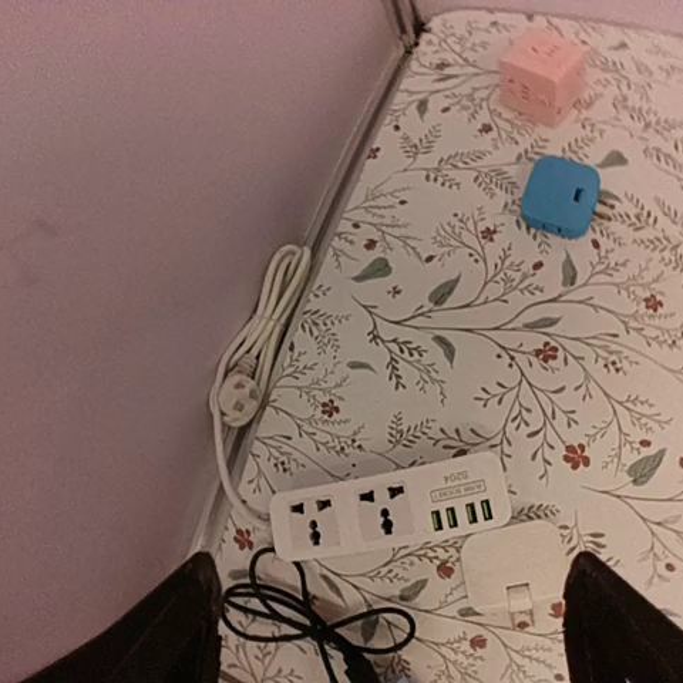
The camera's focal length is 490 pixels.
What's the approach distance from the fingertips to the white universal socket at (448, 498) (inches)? Around 6.1 in to go.
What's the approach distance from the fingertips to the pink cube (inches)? Around 13.5 in to go.
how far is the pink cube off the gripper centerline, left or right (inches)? About 4.9 in to the right.
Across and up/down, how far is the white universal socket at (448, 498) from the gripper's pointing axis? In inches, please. You'd move 1.4 in to the right and 4.9 in down.
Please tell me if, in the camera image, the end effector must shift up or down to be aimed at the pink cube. Head up to aim at the pink cube.
